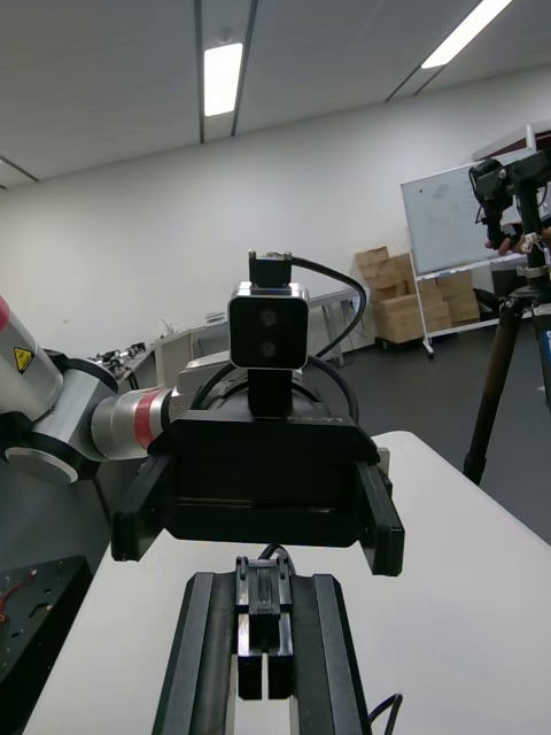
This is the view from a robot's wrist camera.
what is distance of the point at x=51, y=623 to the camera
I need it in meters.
approximately 1.629m
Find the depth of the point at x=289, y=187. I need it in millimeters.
approximately 4580mm
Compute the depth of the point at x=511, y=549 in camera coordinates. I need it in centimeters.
approximately 63.4cm
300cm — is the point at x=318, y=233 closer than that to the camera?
no
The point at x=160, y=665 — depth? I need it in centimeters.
approximately 58.5cm
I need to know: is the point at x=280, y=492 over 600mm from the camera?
no
